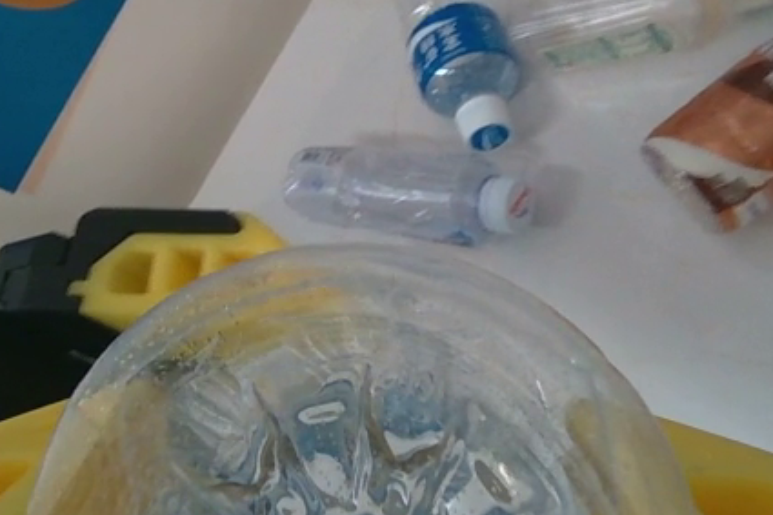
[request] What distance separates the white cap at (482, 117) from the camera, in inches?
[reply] The white cap at (482, 117) sits 16.7 in from the camera.
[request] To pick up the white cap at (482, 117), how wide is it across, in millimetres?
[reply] The white cap at (482, 117) measures 31 mm across.
